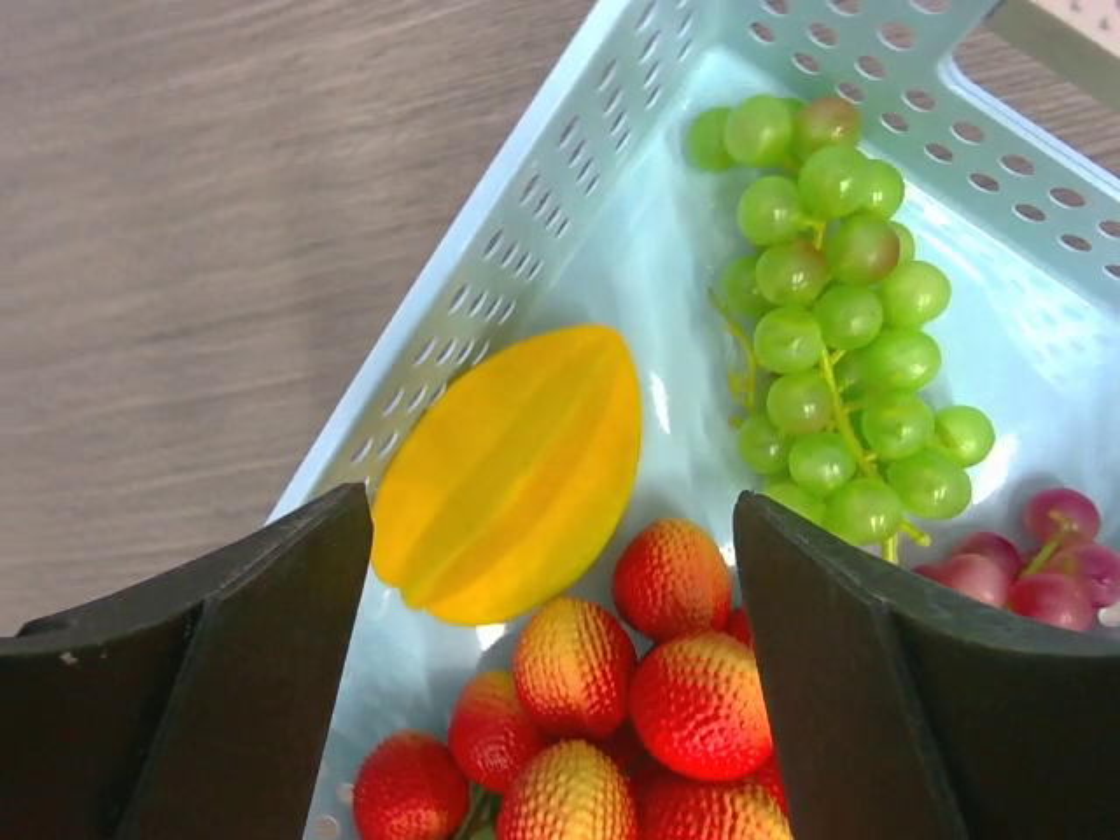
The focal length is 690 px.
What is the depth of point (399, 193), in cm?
22.9
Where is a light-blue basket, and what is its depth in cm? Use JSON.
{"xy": [525, 228], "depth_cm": 17.0}
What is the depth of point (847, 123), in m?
0.182
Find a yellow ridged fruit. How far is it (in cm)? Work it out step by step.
Position in the image: (508, 473)
Edge pixels: (407, 605), (629, 351)
Size in pixels = √((629 - 407)² + (605 - 351)²) = 337 px
Actual size ≈ 10.0 cm
Distance from the camera = focal length · actual size / size in pixels = 690 · 10.0 / 337 = 20.5 cm
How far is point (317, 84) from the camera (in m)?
0.228
